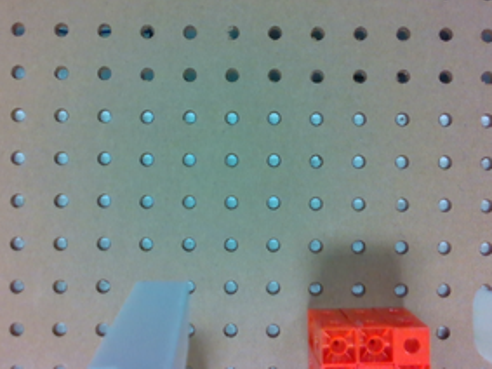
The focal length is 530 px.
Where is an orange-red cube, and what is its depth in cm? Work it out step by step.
Position in the image: (367, 342)
Edge pixels: (310, 338), (430, 338)
Apparent span = 430 − 310 = 120 px
Real span ≈ 6.3 cm
Distance = focal length × real span / apparent span = 530 × 6.3 / 120 = 27.8 cm
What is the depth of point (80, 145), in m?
0.320
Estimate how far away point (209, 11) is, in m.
0.319
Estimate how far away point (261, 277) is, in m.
0.320
